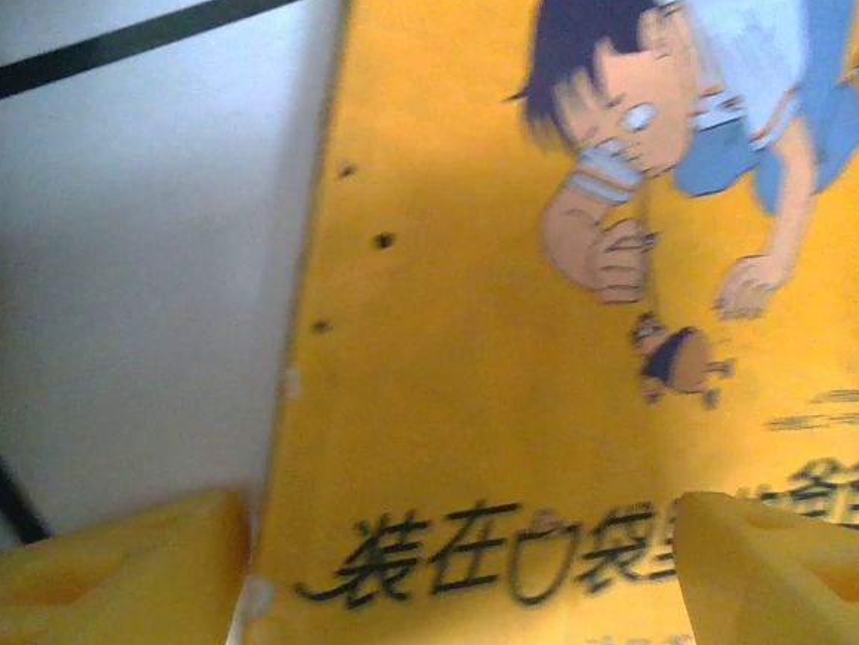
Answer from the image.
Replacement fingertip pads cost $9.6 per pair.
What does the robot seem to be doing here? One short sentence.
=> It seems to be positioning its gripper over a book, maybe to pick it up.
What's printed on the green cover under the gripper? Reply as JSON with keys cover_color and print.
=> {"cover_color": "yellow, not green", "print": "a cartoon child holding a tiny figure on a string, with Chinese characters below"}
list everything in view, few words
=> illustrated book, gripper fingers, white surface with dark lines
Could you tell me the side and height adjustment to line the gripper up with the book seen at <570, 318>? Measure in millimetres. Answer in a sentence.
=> Aligning the claw with the book seen at <570, 318> in the gripper frame takes 19 millimetres to the right and 27 millimetres up.
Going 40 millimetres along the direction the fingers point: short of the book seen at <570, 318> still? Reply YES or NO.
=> NO
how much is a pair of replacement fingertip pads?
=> $9.6 per pair
